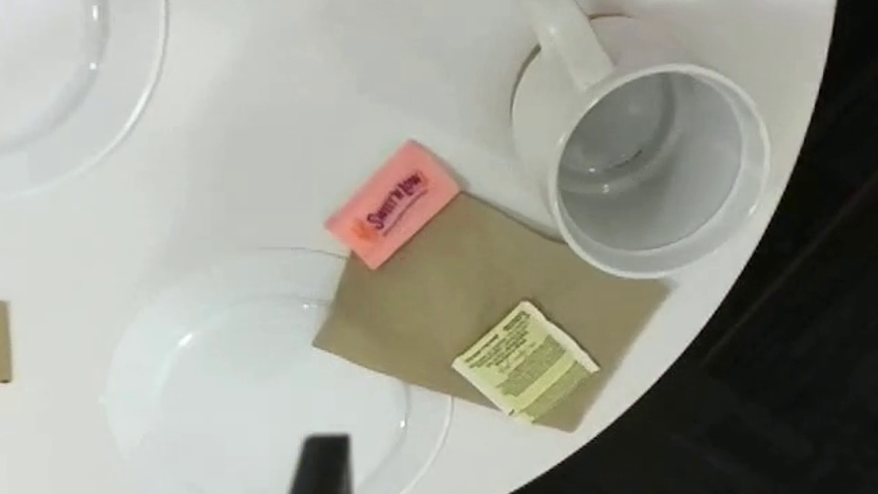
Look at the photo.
- Does the right side of the frame lie nearer to the mug than the left side does?
- Yes.
- If this photo were rotated a quarter turn clockwise, would the pink packet at 406,194 end up below or above the mug?
- Above.
